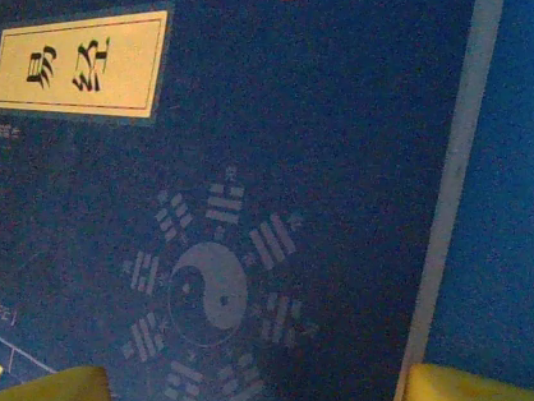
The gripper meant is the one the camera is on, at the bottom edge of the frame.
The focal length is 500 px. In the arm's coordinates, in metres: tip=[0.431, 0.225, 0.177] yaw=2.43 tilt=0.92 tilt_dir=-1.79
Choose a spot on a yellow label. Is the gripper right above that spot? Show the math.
Yellow label: at (88, 67)
Going straight down, the gripper lands at: (279, 389)
Error right in the image: about -0.061 m
Error up in the image: about 0.094 m
Image right, in the arm's axes = (cos(yaw), sin(yaw)) = (cos(2.43), sin(2.43)) = (-0.757, 0.653)
Image up, in the arm's axes = (-sin(yaw), cos(yaw)) = (-0.653, -0.757)
Move = error right * image right + error up * image up = -0.061 * (-0.757, 0.653) + 0.094 * (-0.653, -0.757) = (-0.015, -0.111) m
New position = tip + move = (0.431, 0.225) + (-0.015, -0.111) = (0.416, 0.114) m
Length of the move = sqrt((-0.015)^2 + (-0.111)^2) = 0.112 m
Lined up (within 0.02 m)? 0.112 >= 0.02, so no
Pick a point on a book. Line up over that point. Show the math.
Book: at (219, 142)
Going straight down, the gripper lands at: (279, 389)
Error right in the image: about -0.011 m
Error up in the image: about 0.056 m
Image right, in the arm's axes = (cos(yaw), sin(yaw)) = (cos(2.43), sin(2.43)) = (-0.757, 0.653)
Image up, in the arm's axes = (-sin(yaw), cos(yaw)) = (-0.653, -0.757)
Move = error right * image right + error up * image up = -0.011 * (-0.757, 0.653) + 0.056 * (-0.653, -0.757) = (-0.028, -0.050) m
New position = tip + move = (0.431, 0.225) + (-0.028, -0.050) = (0.403, 0.175) m
Length of the move = sqrt((-0.028)^2 + (-0.050)^2) = 0.057 m
Lined up already (within 0.02 m)? 0.057 >= 0.02, so no
